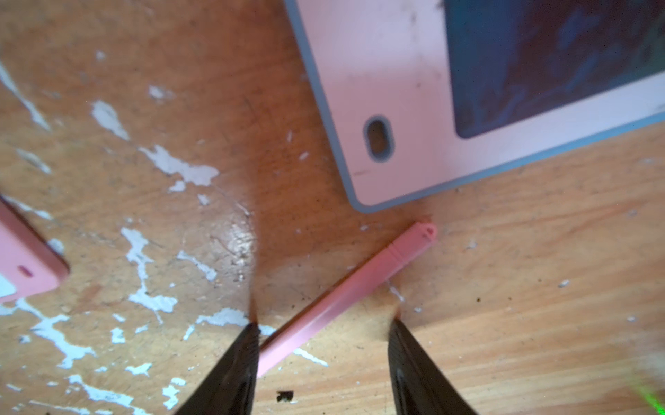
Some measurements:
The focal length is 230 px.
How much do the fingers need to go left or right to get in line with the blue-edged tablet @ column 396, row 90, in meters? 0.015 m to the right
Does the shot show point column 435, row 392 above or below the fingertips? below
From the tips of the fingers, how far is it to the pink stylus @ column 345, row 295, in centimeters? 2.3 cm
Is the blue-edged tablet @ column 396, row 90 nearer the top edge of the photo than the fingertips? yes
